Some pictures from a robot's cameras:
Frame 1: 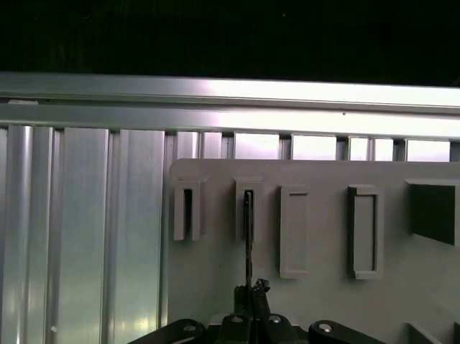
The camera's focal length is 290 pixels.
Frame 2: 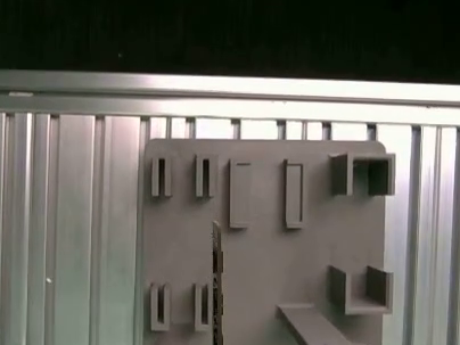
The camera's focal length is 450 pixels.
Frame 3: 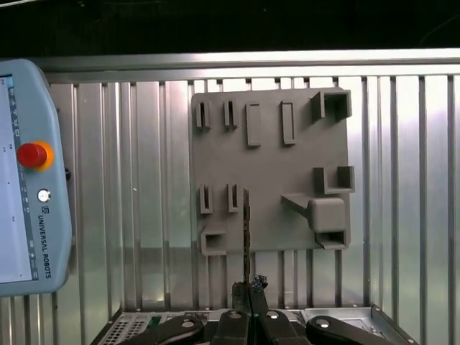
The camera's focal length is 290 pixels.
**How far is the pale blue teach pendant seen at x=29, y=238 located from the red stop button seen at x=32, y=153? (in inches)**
4.3

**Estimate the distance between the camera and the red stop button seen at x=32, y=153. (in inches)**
12.9

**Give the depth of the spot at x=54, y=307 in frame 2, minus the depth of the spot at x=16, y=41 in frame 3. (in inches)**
-30.7

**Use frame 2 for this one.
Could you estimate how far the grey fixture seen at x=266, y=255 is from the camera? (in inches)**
15.3

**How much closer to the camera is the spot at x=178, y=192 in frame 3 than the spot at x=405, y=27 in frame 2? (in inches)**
33.2

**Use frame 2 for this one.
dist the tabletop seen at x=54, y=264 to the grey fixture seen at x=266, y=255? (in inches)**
7.3

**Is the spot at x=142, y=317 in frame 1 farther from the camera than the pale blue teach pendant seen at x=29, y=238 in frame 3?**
No.

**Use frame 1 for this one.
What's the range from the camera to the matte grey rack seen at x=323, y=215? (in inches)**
7.5

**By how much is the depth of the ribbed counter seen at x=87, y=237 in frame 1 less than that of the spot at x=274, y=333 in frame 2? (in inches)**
7.5

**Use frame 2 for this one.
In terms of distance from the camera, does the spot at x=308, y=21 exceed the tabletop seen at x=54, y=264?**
Yes.

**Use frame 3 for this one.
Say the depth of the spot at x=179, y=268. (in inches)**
15.5

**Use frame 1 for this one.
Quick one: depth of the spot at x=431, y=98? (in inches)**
7.6

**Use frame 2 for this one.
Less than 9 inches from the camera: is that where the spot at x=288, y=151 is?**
No.

